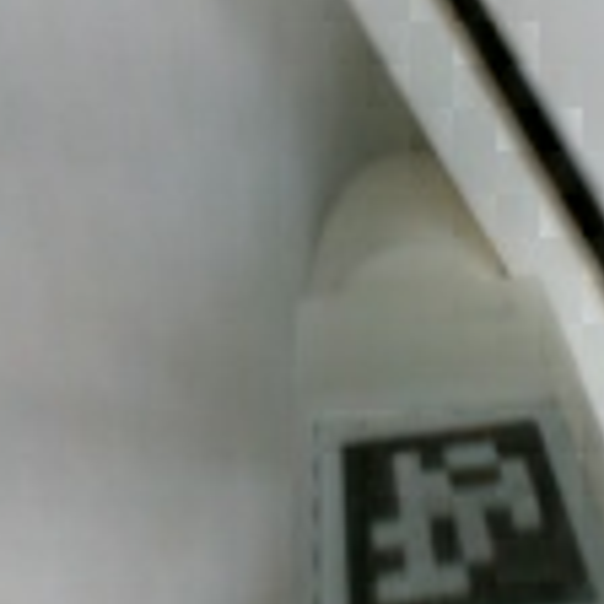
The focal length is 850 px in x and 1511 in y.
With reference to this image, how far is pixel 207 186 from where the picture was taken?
13.9cm

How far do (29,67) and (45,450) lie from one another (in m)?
0.037

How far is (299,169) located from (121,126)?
0.091 feet

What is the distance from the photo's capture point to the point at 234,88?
0.135m

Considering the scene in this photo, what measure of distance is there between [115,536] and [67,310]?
24mm

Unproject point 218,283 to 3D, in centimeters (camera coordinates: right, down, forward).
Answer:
(-1.3, -0.2, 14.2)

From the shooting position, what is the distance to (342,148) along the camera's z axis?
0.135 meters

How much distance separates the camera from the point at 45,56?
0.450 ft

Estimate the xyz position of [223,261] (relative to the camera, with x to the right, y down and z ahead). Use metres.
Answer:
(-0.013, -0.004, 0.141)

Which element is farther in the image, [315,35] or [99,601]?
[99,601]

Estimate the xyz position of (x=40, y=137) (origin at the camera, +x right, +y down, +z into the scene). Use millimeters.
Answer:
(-40, -14, 140)

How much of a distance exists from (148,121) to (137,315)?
1.9 cm

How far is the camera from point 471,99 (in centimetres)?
10.6

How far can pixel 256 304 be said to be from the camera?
14.2 centimetres

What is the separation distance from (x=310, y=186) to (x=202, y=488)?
0.036m

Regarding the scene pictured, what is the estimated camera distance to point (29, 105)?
0.456 feet

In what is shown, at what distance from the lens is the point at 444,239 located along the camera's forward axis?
0.107 m

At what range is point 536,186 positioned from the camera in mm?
107

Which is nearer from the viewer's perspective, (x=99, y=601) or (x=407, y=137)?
(x=407, y=137)

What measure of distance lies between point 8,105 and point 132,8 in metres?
0.022

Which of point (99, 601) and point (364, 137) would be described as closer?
point (364, 137)
